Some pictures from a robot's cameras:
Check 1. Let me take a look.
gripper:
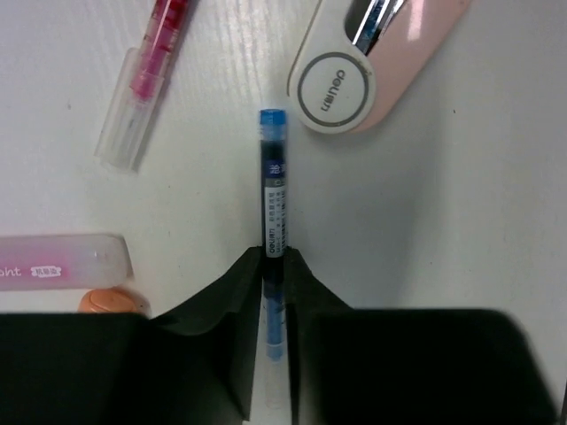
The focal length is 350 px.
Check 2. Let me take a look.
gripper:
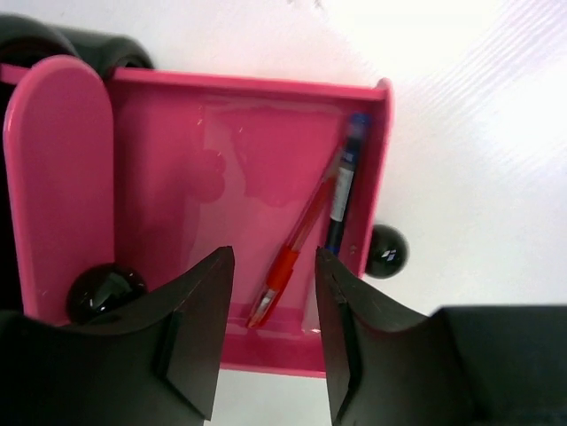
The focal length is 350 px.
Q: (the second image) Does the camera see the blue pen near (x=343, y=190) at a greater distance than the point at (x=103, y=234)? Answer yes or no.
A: Yes.
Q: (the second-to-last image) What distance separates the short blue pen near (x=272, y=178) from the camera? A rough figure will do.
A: Maybe 5 inches.
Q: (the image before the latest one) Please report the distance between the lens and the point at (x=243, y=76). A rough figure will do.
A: 5 inches, roughly.
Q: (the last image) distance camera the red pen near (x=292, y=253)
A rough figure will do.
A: The depth is 8 inches.
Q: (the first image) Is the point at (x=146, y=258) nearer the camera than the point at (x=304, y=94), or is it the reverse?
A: Pretty sure it's the point at (x=304, y=94).
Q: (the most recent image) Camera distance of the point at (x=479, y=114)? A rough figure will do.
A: Close to 7 inches.
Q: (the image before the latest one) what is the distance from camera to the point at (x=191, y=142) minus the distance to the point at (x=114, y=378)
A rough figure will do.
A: 4 inches farther.
